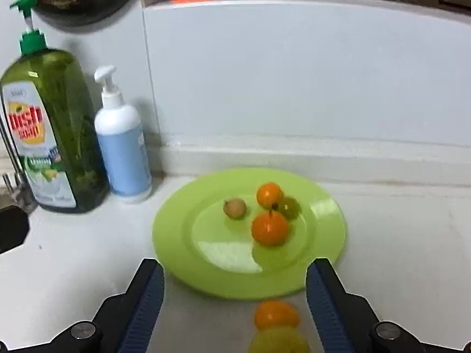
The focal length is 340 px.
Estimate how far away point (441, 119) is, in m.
0.412
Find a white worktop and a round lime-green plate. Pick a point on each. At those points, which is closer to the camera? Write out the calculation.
White worktop: at (448, 264), depth ≈ 32.3 cm
Round lime-green plate: at (176, 237), depth ≈ 37.4 cm
Compare the depths: 32.3 < 37.4
Closer to the camera: white worktop
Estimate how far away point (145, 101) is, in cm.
46.6
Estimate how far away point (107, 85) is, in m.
0.378
